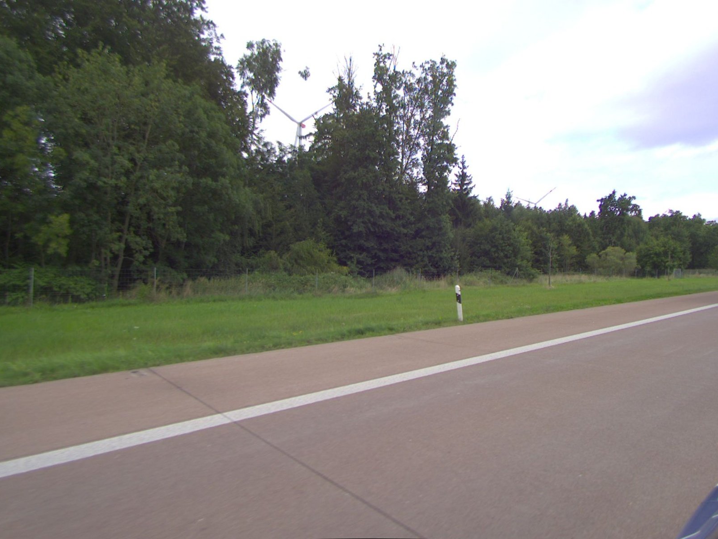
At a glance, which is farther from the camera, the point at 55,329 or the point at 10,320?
the point at 10,320

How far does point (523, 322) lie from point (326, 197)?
5024 cm

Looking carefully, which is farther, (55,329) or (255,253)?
(255,253)

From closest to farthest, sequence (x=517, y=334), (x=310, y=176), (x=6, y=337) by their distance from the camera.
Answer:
(x=517, y=334), (x=6, y=337), (x=310, y=176)

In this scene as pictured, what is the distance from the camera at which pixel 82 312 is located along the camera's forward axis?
19138mm

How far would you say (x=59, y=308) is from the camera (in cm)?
2028

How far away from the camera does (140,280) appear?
2681 cm

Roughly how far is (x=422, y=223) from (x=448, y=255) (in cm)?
503

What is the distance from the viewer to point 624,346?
26.7ft

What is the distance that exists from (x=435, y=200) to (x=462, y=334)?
42.8m

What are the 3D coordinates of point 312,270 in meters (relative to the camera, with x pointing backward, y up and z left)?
(-39.82, -0.04, 4.12)

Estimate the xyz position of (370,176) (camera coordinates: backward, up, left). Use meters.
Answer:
(-45.56, 9.18, -1.22)

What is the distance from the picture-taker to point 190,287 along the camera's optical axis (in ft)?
96.9

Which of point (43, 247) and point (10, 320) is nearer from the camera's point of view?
point (10, 320)

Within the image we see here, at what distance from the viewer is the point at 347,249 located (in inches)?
1890

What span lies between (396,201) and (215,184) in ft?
84.7

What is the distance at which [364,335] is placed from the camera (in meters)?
9.58

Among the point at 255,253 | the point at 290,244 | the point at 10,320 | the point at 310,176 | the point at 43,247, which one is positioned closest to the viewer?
the point at 10,320

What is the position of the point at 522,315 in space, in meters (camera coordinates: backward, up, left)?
(-13.46, -1.35, -4.99)

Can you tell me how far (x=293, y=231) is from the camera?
155 ft

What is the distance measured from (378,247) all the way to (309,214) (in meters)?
8.64

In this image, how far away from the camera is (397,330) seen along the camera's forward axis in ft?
33.3

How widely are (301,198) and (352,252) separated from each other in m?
9.07
